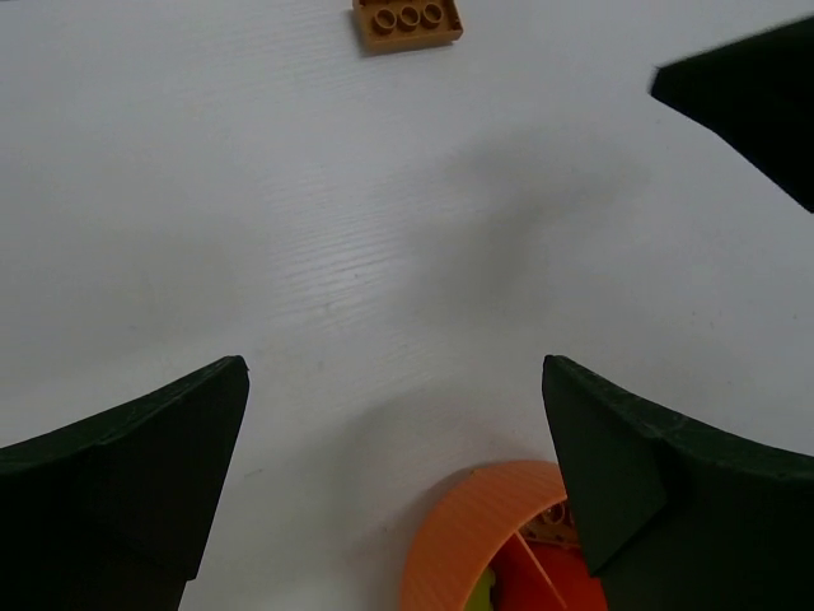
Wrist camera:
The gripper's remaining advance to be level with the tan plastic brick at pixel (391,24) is 24.7 cm.
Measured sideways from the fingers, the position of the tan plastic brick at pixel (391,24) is 0.5 cm to the left.
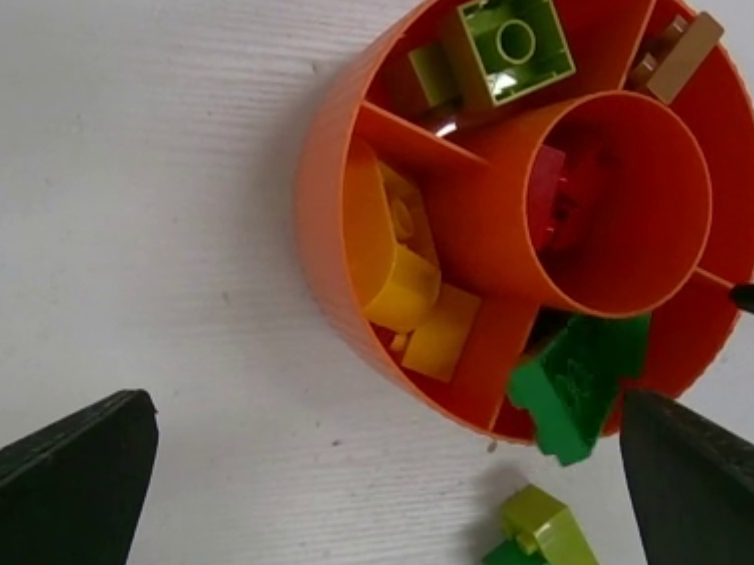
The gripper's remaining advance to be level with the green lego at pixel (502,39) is 14.0 cm.
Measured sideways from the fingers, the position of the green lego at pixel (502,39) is 3.4 cm to the right.
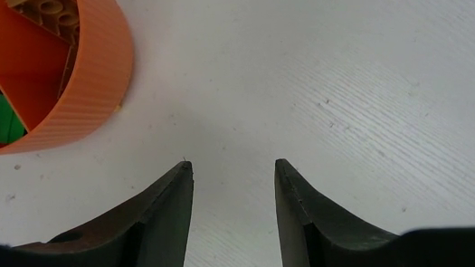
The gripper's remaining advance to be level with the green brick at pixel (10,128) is 6.7 cm.
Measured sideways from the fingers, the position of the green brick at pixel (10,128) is 15.1 cm to the left.
